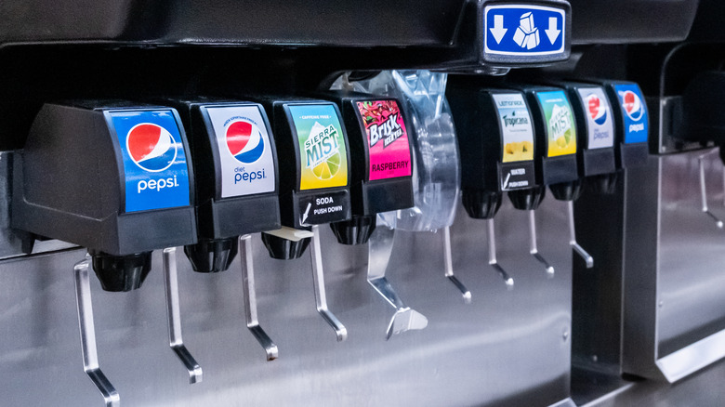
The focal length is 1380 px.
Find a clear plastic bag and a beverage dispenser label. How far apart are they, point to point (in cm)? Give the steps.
Clear plastic bag: pixel (424, 147), depth ≈ 127.6 cm
Beverage dispenser label: pixel (151, 159), depth ≈ 96.1 cm
Offset across the image ≈ 20.5 cm
Depth offset = 127.6 - 96.1 = 31.5 cm
Distance = √(offset across the image² + depth offset²) = √(20.5² + 31.5²) = 37.6 cm
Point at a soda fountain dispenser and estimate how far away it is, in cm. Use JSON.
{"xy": [110, 202], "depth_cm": 94.6}
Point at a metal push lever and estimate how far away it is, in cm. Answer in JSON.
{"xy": [177, 316], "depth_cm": 111.8}
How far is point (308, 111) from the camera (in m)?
1.07
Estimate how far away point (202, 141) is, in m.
1.01
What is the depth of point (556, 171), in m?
1.29
